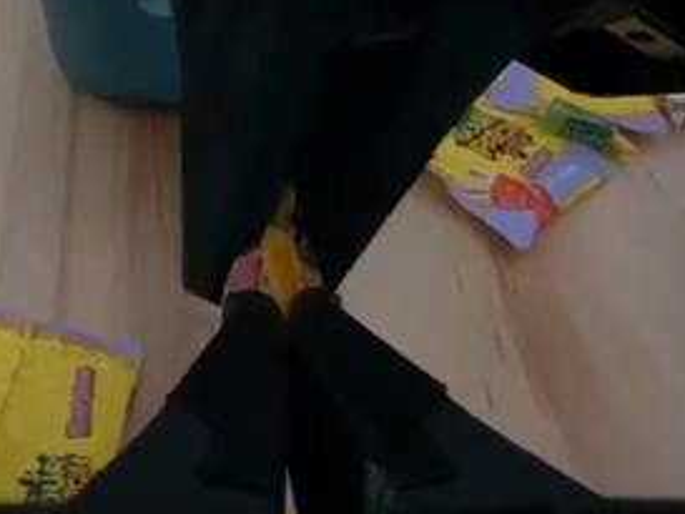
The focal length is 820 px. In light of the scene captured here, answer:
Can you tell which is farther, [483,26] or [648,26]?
[648,26]

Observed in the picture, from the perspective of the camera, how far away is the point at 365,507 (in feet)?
0.23

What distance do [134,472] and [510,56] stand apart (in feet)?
0.35

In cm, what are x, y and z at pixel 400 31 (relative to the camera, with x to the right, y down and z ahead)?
(1.0, -3.9, 14.2)

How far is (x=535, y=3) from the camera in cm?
14.0

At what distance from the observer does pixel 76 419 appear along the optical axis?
0.762ft

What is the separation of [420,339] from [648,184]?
145 millimetres

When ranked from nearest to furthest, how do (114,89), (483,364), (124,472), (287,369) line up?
1. (124,472)
2. (287,369)
3. (483,364)
4. (114,89)

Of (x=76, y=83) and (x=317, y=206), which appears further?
(x=76, y=83)

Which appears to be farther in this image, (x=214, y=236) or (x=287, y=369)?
(x=214, y=236)

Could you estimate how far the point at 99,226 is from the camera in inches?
11.31

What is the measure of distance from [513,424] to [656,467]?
0.04m

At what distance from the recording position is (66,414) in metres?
0.23

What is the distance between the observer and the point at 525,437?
279mm

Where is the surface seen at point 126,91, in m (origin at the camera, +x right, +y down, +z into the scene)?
(-0.087, -0.067, 0.317)

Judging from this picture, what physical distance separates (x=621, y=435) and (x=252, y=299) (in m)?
0.22

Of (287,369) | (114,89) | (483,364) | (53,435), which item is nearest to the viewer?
(287,369)

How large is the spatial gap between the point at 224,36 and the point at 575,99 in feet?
0.93

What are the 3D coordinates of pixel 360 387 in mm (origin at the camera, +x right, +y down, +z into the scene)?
(1, 12, 79)

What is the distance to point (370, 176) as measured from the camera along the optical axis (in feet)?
0.45

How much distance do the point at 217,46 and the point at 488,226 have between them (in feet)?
0.72

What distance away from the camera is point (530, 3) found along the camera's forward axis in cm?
14.0

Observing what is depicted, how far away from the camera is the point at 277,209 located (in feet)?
0.43
